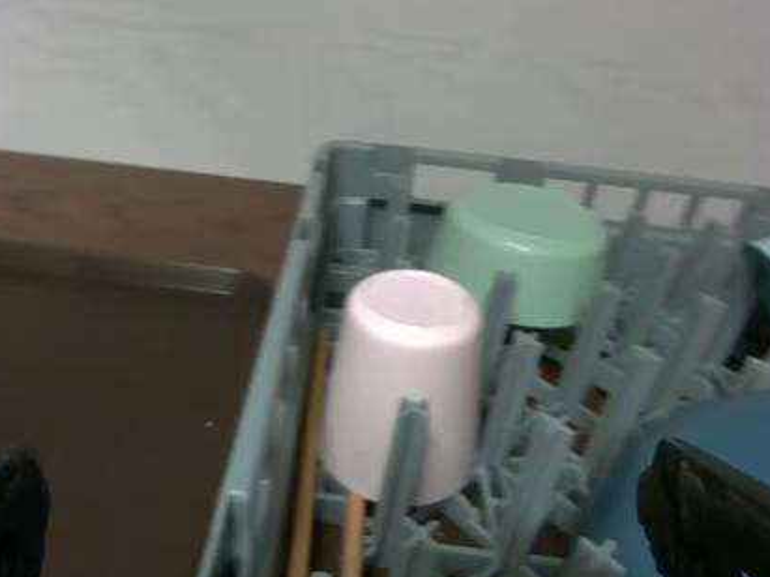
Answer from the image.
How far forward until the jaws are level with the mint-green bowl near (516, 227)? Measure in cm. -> 26.1 cm
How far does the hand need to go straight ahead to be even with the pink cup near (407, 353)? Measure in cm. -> 13.1 cm
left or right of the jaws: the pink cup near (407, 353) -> right
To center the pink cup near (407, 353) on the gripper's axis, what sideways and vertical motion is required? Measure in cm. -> 2.8 cm to the right, 5.6 cm down
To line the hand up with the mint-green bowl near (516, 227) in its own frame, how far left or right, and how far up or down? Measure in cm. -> 10.4 cm to the right, 5.2 cm down
